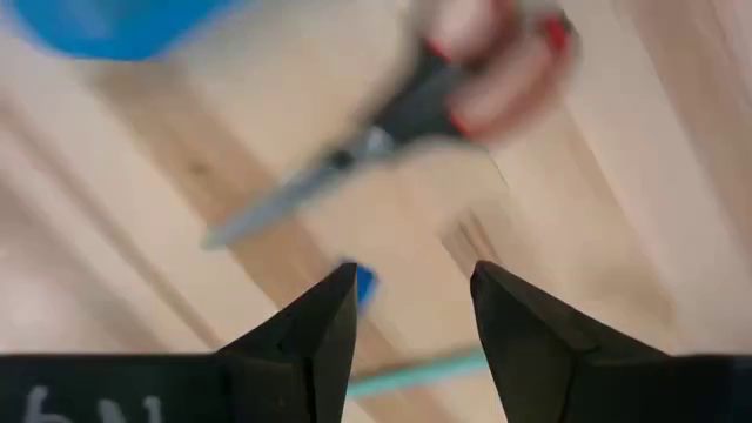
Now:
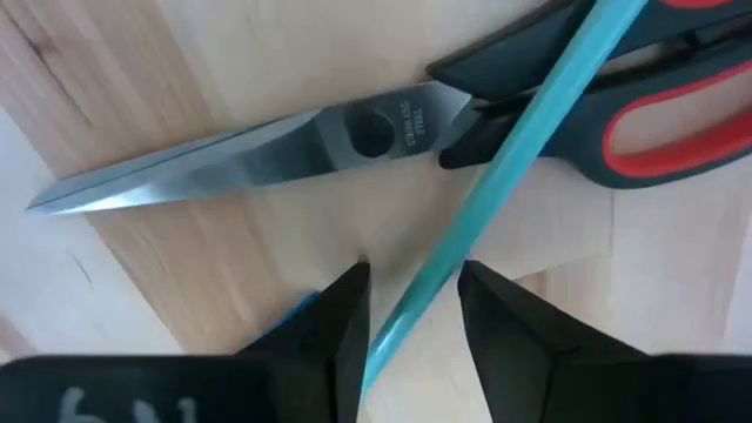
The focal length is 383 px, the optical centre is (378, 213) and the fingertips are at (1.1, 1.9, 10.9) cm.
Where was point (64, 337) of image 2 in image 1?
[220, 313]
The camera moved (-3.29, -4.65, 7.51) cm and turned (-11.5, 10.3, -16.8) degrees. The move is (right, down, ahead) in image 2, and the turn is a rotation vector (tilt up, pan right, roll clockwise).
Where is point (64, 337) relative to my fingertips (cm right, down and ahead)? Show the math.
Same point in image 1: (220, 313)
Lens distortion: small
Corrected for the turn = (220, 313) rotated by (11.5, -10.3, 16.8) degrees = (124, 177)
Parallax in y = 177 - 337 = -160 px
Pixels from centre = 177 - 213 = -36 px
Depth = (focal length * move down - pixels from centre * move ahead) / parallax = (383 * (-4.65) - (-36) * 7.51) / (-160) = (-1780.95 - (-270.36)) / (-160) = -1510.59 / (-160) = 9.4 cm
Right of the camera: about -7.9 cm
Down from the camera: about 3.1 cm
From the fingertips = (right, down, depth) - fingertips = (-7.9, 3.1, 9.4) - (1.1, 1.9, 10.9) = (-9.0, 1.2, -1.5) cm
Between the fingers? no
